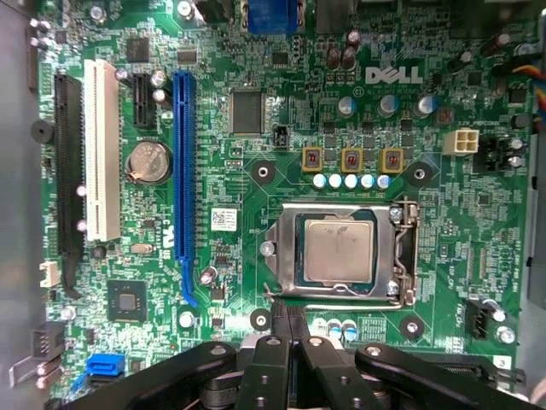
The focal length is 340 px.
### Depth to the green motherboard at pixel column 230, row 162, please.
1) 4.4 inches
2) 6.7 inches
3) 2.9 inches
2

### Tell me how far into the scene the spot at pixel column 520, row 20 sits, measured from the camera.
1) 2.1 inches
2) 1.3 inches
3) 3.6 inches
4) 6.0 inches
4

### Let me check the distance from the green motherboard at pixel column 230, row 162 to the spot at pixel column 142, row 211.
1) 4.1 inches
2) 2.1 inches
2

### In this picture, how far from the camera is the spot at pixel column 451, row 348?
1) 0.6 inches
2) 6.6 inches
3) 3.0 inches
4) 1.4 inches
2

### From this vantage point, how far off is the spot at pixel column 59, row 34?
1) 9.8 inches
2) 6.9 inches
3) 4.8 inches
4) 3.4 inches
2

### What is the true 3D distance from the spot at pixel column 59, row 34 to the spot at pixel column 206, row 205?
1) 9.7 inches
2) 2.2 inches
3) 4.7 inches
3

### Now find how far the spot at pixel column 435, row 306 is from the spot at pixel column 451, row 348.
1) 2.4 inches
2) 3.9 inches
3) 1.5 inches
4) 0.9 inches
4

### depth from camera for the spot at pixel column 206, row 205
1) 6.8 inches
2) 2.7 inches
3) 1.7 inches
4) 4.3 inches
1

